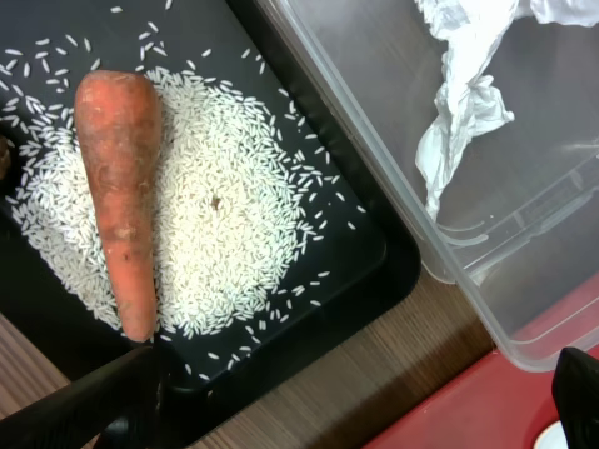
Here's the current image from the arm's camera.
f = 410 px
(1) Which vertical direction, in this photo, should the gripper move to put distance between itself and the white tissue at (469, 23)?
Solution: down
(2) Of the black tray at (3, 268) and the carrot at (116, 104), which one is closer to the gripper's fingertips?
Solution: carrot
(3) To get to the black tray at (3, 268) in this view, which way must the white tissue slide, left or right?
Solution: left
(4) To widen the gap from the red serving tray at (489, 412), which vertical direction should the gripper move in the picture?
Solution: up
(5) Looking at the image, is the red serving tray at (489, 412) to the left or to the right of the gripper's fingertips?
Solution: right
(6) Is 7 centimeters of forward travel too little to carry the fingertips to the point where they line up with the white tissue? (Y/N)
Solution: Y
